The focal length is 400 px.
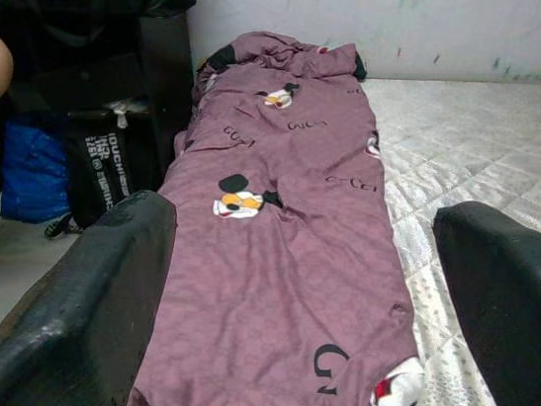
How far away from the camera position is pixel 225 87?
110.8 centimetres

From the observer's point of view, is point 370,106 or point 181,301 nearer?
point 181,301

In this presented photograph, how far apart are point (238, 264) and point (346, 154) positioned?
35.8cm

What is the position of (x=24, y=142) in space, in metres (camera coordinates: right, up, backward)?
(-0.747, 0.183, -1.223)

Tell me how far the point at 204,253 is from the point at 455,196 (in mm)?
475

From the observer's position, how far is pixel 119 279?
0.221ft

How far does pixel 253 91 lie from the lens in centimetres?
107.3

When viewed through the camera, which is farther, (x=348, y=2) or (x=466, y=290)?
(x=348, y=2)

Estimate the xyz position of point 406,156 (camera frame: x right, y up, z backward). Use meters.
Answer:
(0.297, 0.101, -0.871)

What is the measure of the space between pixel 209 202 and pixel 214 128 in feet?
0.885

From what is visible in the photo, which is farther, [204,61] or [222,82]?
[204,61]

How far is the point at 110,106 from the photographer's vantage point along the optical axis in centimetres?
106.0

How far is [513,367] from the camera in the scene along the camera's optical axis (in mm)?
72

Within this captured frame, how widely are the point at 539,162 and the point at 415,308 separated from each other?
537 millimetres

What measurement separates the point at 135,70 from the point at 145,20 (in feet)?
0.400

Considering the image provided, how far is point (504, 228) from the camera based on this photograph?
79 millimetres

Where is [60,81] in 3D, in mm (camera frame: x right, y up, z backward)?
(-524, 304, -1003)

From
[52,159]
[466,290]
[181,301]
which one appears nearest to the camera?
[466,290]

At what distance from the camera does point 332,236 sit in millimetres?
610

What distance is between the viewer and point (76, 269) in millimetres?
65

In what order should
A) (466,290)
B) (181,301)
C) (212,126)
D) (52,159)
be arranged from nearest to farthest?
(466,290), (181,301), (212,126), (52,159)

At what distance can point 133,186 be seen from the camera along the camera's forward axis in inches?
47.60

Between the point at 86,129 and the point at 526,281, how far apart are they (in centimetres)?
119.2
